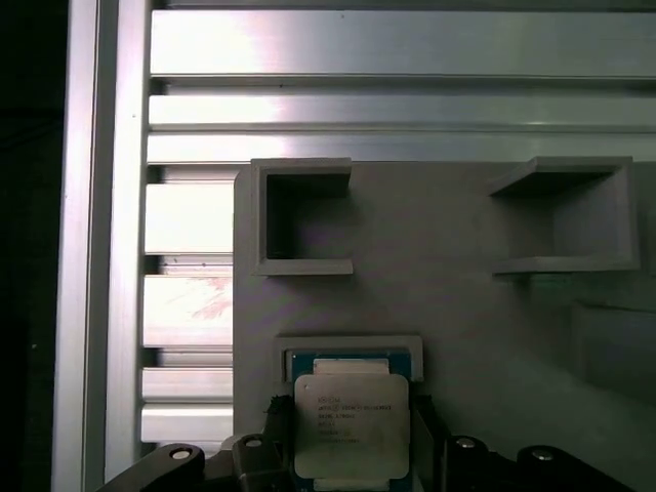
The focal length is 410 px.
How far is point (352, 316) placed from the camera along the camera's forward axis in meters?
0.168

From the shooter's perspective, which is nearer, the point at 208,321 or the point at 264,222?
the point at 264,222

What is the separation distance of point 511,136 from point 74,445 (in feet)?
0.759

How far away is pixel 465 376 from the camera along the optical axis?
0.167m

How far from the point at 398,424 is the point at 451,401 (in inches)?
1.24

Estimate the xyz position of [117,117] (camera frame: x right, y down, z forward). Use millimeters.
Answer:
(-93, -59, 178)

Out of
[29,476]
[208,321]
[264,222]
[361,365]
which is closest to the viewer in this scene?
[264,222]

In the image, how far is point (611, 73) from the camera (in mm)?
180

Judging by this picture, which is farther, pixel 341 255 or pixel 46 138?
pixel 46 138

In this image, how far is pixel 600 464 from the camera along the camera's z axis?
165 millimetres

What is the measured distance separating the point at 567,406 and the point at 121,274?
0.644 ft

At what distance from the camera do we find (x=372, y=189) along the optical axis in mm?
172

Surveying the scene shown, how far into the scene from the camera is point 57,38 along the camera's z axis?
1.015 metres

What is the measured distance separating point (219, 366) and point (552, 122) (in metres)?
0.182

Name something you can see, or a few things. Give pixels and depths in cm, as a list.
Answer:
- cpu (352, 420): 14.7 cm

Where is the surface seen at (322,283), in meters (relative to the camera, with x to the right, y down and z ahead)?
(-0.002, 0.013, 0.169)

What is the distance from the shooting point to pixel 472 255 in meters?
0.170

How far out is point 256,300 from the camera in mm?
169
